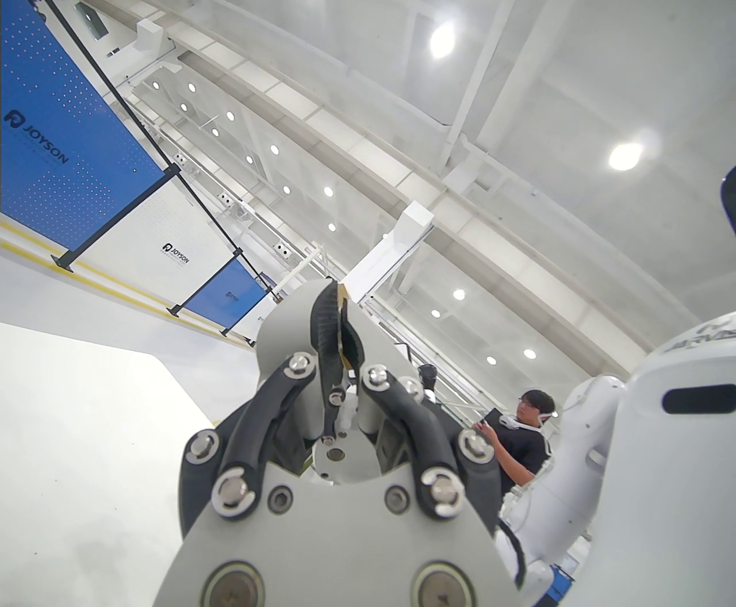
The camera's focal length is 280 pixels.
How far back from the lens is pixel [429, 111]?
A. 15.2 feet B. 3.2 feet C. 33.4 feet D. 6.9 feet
A. 15.2 feet
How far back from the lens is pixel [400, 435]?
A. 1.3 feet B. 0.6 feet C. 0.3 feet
C. 0.3 feet
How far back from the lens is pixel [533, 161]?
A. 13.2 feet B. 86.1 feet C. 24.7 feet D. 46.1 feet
A. 13.2 feet
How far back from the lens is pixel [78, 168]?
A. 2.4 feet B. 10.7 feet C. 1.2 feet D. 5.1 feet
D. 5.1 feet
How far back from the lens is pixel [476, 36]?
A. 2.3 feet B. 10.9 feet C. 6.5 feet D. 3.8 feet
B. 10.9 feet
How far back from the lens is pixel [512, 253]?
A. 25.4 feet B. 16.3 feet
B. 16.3 feet
